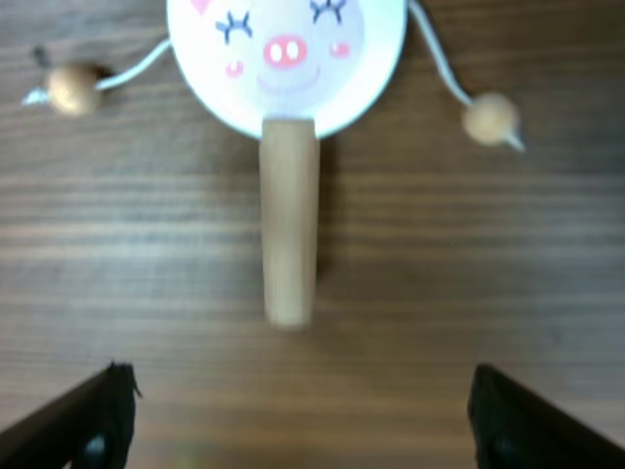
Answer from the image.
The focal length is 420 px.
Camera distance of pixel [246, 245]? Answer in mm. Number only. 127
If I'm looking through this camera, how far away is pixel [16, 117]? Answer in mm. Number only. 108
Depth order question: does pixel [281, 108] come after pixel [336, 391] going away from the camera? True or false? false
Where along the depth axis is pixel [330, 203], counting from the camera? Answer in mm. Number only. 119
